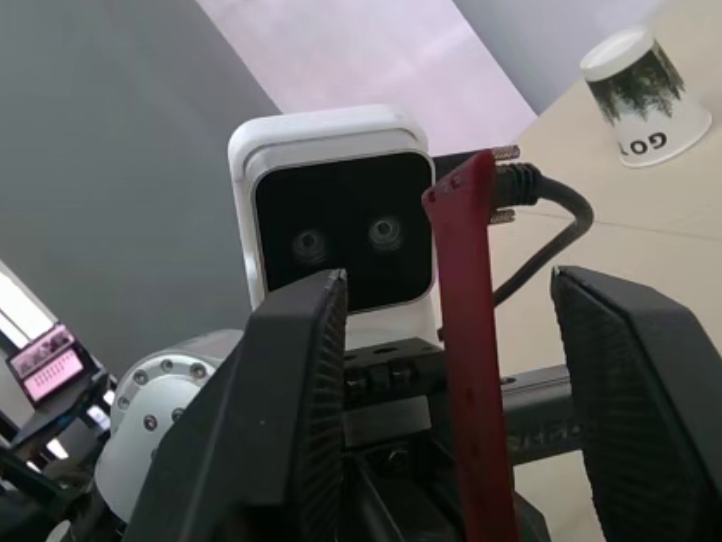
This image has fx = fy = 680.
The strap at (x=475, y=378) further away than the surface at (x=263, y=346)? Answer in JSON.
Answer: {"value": true}
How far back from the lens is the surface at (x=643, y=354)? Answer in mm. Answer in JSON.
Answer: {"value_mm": 71}
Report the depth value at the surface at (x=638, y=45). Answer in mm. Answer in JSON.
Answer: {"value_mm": 493}
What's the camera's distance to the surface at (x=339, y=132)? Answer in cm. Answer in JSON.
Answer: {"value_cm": 14.8}
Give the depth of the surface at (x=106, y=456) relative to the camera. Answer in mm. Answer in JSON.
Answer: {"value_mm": 255}
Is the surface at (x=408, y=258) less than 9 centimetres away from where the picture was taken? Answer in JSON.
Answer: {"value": false}
